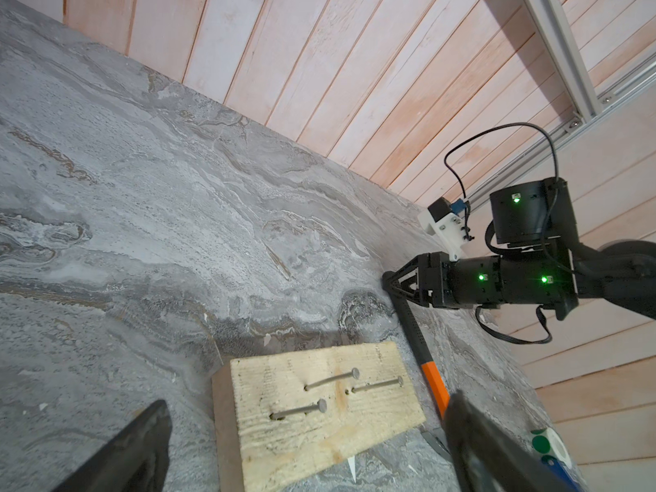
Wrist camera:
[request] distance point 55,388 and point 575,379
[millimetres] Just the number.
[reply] 828
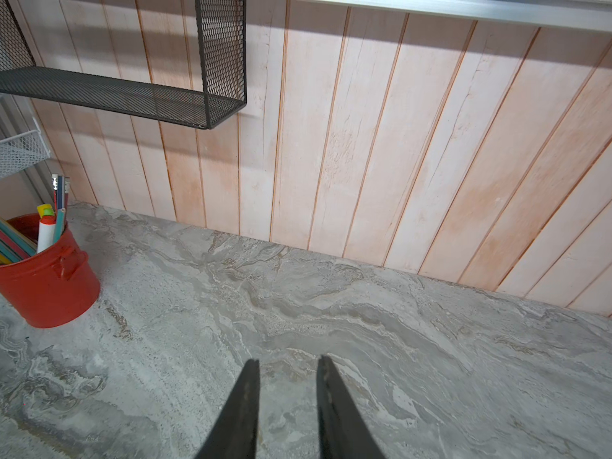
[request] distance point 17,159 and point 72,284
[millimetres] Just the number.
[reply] 223
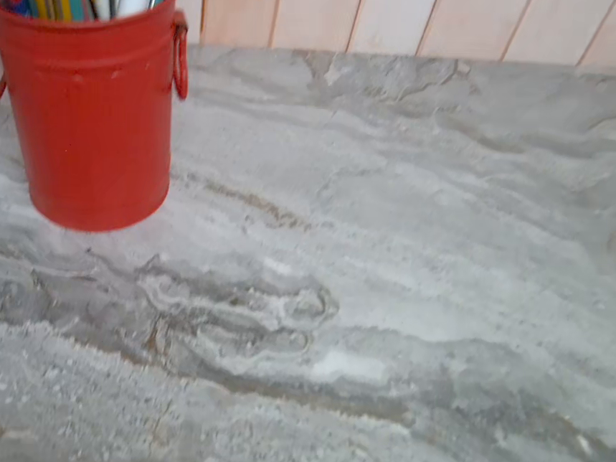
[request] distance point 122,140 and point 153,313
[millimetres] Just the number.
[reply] 83
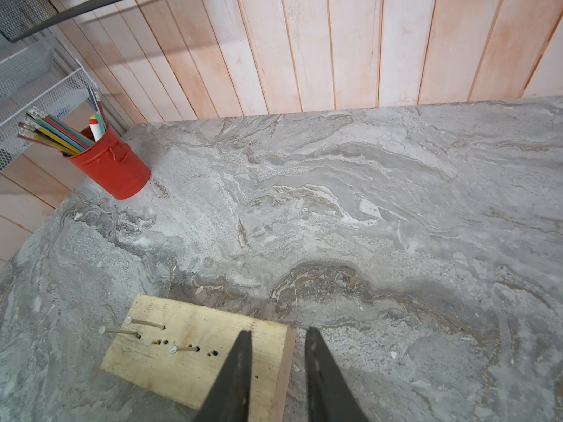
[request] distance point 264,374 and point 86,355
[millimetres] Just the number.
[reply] 271
